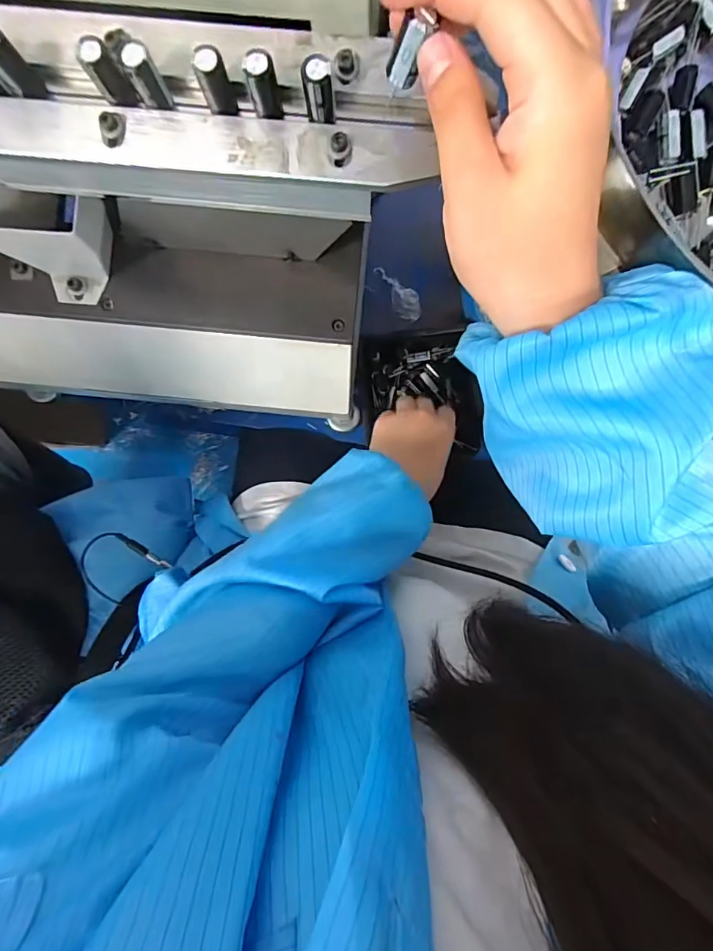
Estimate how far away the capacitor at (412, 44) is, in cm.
17.3
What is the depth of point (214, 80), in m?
0.20
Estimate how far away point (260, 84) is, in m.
0.20
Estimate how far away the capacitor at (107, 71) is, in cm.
20.1
